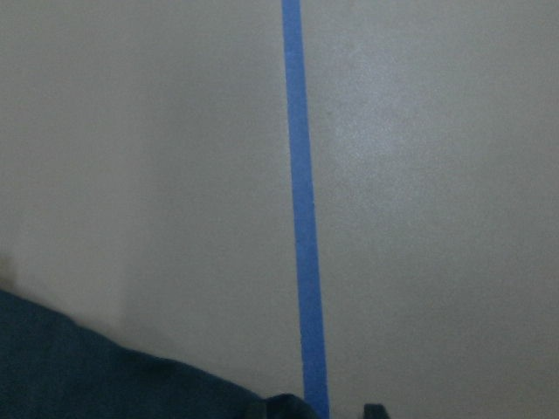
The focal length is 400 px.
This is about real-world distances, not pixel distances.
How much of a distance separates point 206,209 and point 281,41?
10.2 cm

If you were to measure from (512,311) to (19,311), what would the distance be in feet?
0.714

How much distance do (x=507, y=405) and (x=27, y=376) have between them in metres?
0.201

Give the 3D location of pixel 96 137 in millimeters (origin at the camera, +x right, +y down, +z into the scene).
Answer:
(-100, -38, 218)

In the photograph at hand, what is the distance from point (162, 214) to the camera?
0.657 feet

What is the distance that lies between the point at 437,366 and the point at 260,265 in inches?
3.35

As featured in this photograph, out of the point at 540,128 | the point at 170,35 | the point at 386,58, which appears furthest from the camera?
the point at 170,35

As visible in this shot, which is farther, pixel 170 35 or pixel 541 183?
pixel 170 35

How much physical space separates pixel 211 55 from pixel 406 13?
10.8 centimetres

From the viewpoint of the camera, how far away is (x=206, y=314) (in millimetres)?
183

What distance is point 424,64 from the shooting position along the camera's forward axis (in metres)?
0.206

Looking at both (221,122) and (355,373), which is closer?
(355,373)

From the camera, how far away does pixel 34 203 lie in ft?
0.693

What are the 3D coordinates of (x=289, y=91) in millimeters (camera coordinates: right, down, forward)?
(5, -61, 212)

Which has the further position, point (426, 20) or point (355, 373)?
point (426, 20)

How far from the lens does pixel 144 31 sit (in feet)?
0.772

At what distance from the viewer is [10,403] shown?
0.175 meters

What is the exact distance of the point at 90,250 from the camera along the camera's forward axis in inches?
7.85

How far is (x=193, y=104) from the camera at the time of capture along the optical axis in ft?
0.710

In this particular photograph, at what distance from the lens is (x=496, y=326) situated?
16.6cm

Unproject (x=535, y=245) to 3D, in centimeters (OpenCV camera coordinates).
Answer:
(11.0, 1.6, 17.3)

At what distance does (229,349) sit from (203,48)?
0.527 ft

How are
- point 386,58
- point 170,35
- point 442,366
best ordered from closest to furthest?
1. point 442,366
2. point 386,58
3. point 170,35
